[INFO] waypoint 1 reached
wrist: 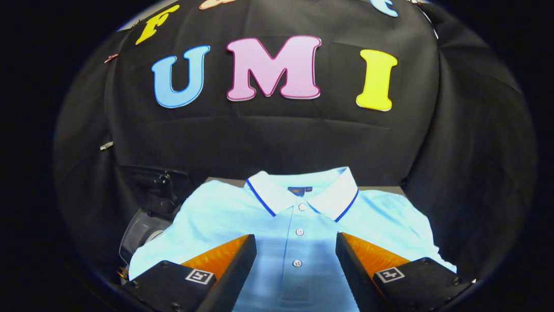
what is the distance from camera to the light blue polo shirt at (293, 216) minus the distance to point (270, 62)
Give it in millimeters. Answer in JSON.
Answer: {"value_mm": -325}
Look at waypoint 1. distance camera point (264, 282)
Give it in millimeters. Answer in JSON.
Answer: {"value_mm": 113}
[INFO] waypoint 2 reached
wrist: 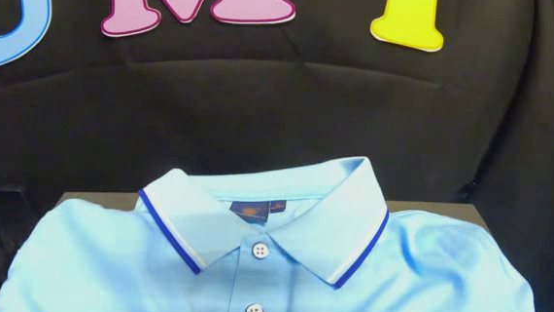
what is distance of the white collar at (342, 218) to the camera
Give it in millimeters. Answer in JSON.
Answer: {"value_mm": 176}
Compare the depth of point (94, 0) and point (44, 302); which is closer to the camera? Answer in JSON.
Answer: {"value": "point (44, 302)"}
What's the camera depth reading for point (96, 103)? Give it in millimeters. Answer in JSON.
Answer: {"value_mm": 561}
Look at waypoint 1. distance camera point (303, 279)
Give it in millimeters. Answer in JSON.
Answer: {"value_mm": 112}
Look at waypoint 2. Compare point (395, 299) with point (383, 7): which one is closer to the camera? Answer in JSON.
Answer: {"value": "point (395, 299)"}
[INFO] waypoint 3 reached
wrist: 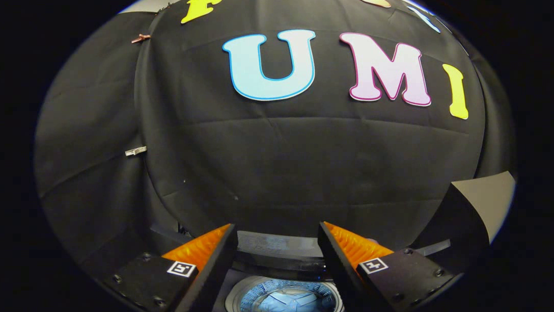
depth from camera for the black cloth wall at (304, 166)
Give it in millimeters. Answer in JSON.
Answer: {"value_mm": 560}
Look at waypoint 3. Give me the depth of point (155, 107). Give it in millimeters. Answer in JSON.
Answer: {"value_mm": 551}
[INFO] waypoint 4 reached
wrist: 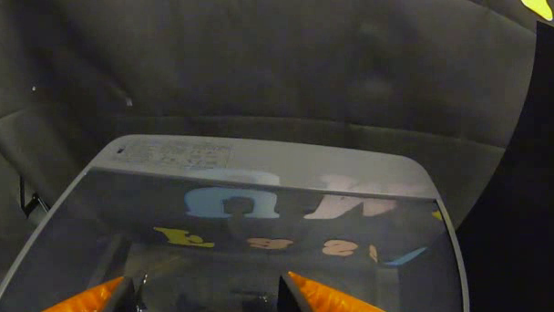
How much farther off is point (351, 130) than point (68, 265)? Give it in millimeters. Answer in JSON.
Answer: {"value_mm": 411}
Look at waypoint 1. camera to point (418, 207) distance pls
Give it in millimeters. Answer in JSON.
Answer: {"value_mm": 539}
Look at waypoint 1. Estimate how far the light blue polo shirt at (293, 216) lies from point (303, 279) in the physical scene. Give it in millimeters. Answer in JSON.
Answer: {"value_mm": 89}
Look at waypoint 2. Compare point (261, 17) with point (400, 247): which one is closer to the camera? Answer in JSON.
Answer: {"value": "point (400, 247)"}
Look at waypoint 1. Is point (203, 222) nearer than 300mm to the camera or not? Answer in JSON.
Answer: {"value": true}
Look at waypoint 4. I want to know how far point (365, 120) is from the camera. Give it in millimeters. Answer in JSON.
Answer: {"value_mm": 598}
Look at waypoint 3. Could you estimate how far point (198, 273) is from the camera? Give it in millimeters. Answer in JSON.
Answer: {"value_mm": 64}
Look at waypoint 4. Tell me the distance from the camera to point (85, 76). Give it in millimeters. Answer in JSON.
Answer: {"value_mm": 512}
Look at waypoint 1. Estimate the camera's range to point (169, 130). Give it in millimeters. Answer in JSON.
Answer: {"value_mm": 659}
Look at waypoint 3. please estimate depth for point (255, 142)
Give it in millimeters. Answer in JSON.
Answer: {"value_mm": 559}
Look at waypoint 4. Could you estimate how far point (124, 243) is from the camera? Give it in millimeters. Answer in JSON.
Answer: {"value_mm": 262}
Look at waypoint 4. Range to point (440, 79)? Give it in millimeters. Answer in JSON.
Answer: {"value_mm": 547}
